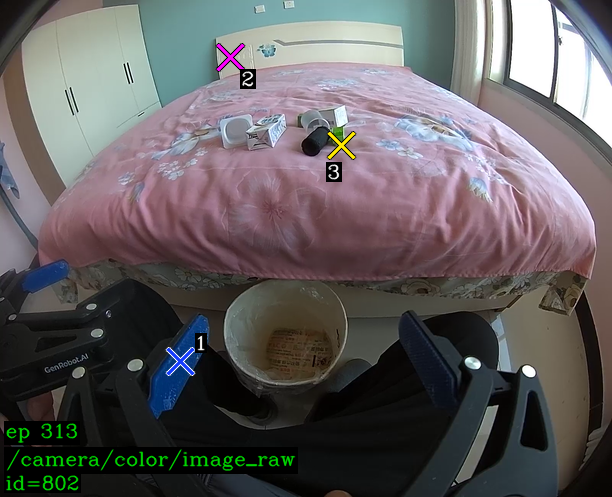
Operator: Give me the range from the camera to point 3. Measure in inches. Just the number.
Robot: 15.3
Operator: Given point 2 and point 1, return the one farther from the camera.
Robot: point 2
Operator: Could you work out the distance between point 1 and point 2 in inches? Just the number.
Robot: 99.9
